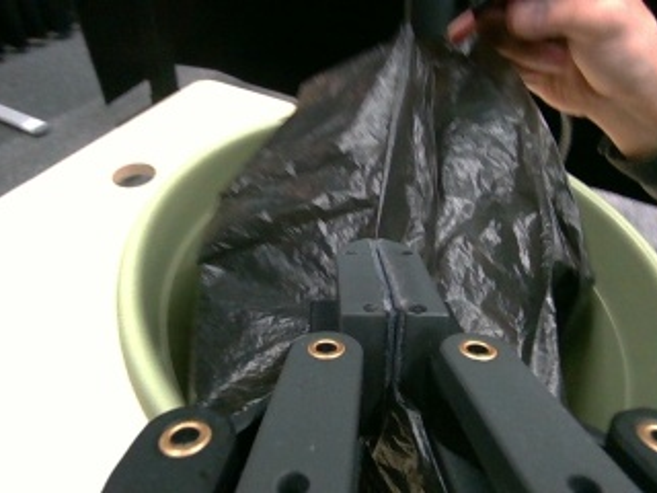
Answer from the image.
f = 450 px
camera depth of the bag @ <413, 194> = 16.2 centimetres.
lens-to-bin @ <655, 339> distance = 16.5 centimetres.
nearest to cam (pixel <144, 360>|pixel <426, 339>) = Pixel <426, 339>.
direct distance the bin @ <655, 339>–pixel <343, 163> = 13.5 centimetres.
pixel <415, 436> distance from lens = 7.8 centimetres.
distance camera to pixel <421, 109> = 18.1 centimetres.
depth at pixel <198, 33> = 151.4 centimetres.
